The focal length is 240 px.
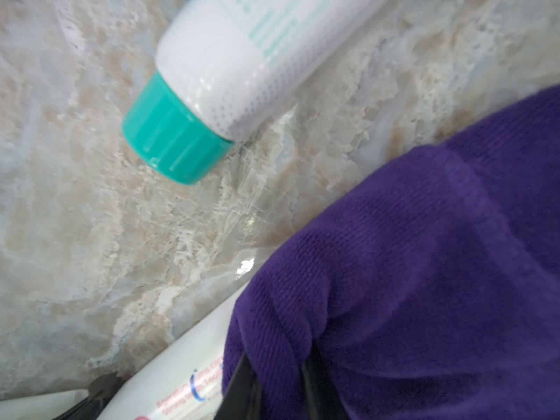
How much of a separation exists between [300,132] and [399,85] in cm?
3.7

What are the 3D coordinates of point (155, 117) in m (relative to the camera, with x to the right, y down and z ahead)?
(-0.034, -0.024, 0.067)

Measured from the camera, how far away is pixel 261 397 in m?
0.07

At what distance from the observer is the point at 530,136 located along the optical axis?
73mm

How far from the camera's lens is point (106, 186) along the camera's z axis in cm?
10.9

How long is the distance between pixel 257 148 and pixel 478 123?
0.255ft

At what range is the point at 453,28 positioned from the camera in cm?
7.2

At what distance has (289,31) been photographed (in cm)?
5.9

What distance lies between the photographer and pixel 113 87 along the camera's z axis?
0.09 m

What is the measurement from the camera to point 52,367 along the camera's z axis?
15.5 cm

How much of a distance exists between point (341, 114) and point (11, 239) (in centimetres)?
17.3

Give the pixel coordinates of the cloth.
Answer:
(473,254)

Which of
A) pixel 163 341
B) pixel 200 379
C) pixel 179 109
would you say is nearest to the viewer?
pixel 179 109

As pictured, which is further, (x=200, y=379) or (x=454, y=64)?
(x=200, y=379)

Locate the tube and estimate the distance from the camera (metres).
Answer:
[181,375], 0.112 metres

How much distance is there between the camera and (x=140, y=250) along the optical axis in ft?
0.38

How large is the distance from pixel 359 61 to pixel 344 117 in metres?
0.02

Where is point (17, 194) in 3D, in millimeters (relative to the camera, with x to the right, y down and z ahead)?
(-126, -7, 117)
